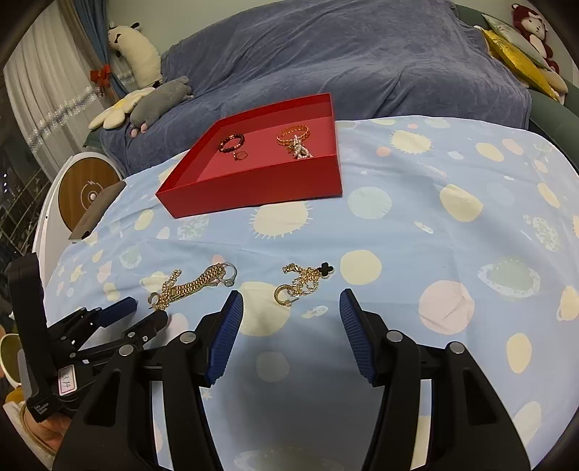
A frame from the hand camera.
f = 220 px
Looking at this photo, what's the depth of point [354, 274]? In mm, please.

173 millimetres

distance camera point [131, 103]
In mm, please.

886 millimetres

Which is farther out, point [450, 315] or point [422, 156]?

Point [422, 156]

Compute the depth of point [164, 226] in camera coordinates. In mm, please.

291 millimetres

